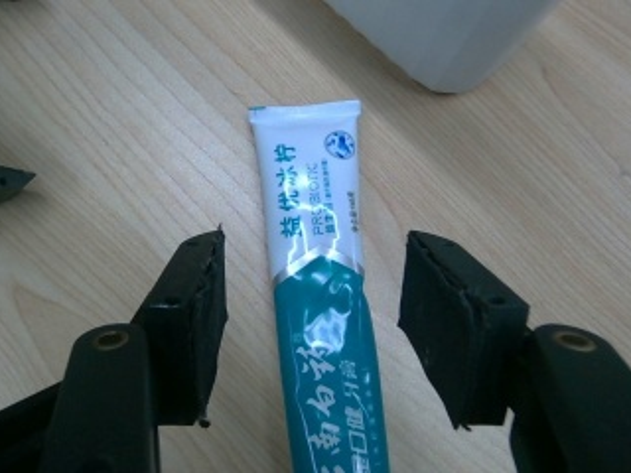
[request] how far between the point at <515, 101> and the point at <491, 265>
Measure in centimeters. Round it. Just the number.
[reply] 8
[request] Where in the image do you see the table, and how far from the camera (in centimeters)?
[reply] <553, 178>, 19 centimetres
